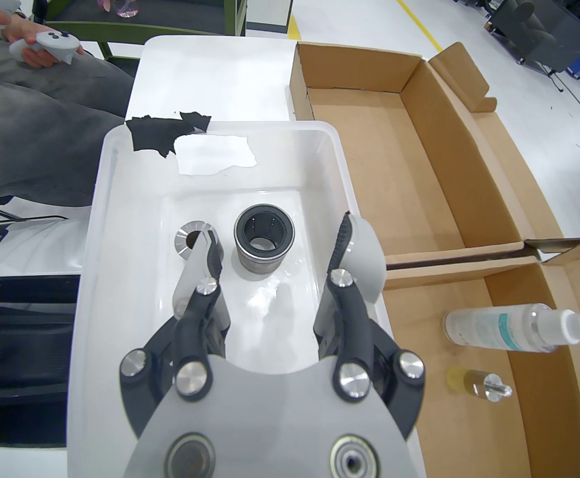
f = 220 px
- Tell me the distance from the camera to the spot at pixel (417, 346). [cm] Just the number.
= 22.9
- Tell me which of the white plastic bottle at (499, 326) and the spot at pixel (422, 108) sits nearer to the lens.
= white plastic bottle at (499, 326)
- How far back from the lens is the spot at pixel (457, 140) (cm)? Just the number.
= 28.6
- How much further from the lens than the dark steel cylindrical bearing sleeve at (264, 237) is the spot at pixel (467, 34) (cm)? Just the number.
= 188.4
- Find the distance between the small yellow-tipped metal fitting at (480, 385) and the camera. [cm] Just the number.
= 18.1
